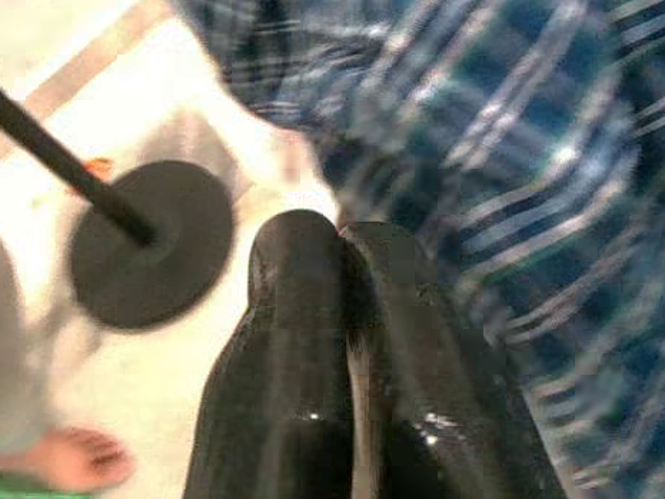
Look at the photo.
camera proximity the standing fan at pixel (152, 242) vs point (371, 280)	Point (371, 280).
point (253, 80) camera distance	9.0 inches.
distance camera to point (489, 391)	2.5 inches.
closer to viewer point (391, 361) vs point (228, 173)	Point (391, 361).
